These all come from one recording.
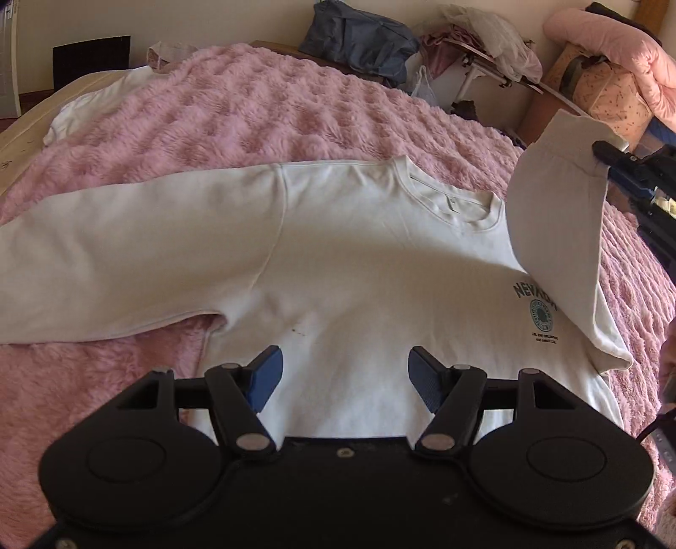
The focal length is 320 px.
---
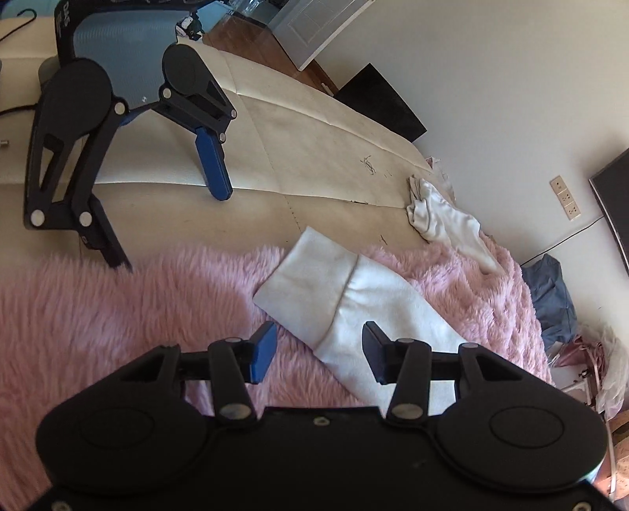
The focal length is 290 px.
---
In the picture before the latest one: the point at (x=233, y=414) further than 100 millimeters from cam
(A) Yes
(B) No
(B) No

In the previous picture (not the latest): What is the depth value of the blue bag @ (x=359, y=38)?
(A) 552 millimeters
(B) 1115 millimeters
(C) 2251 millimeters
(B) 1115 millimeters

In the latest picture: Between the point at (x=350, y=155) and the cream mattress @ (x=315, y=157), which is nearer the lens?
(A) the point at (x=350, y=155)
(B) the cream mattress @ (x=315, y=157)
(B) the cream mattress @ (x=315, y=157)

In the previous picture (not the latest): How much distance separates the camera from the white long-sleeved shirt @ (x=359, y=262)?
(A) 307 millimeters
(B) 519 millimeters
(A) 307 millimeters

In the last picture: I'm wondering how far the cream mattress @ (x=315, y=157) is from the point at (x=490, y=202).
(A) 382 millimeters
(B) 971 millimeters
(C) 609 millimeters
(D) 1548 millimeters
(D) 1548 millimeters

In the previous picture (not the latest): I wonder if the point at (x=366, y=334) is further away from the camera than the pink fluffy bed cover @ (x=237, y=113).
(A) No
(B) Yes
(A) No

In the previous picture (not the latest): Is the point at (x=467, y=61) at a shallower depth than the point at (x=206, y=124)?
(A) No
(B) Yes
(A) No

